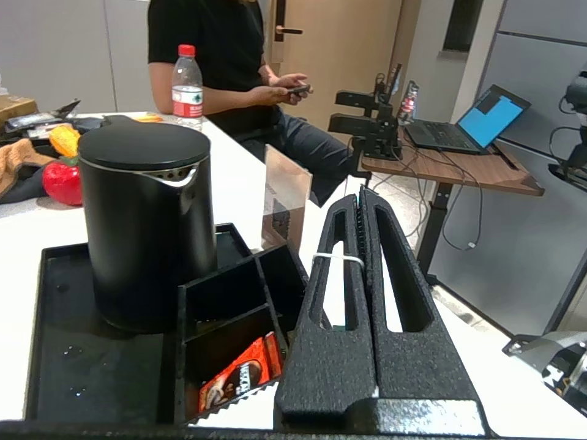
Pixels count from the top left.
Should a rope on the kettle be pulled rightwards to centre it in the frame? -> Yes.
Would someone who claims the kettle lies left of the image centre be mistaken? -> No.
